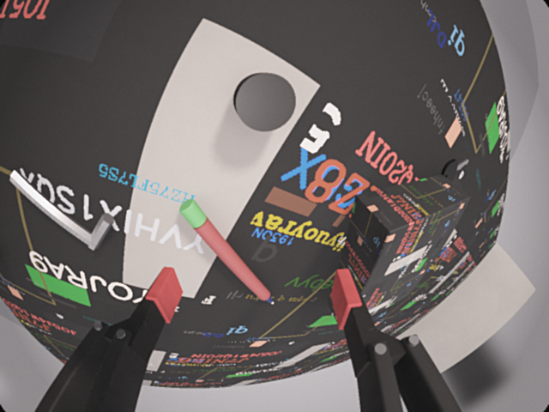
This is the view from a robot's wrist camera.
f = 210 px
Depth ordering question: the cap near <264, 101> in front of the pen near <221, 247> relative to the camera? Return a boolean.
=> True
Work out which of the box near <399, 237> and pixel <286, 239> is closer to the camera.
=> The box near <399, 237>.
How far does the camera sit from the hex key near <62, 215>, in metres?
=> 0.078 metres.
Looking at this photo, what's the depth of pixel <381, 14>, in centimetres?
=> 6.6 centimetres.
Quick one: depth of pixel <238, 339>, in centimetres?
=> 23.7 centimetres.
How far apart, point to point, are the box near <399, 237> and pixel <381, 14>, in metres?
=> 0.128 metres.
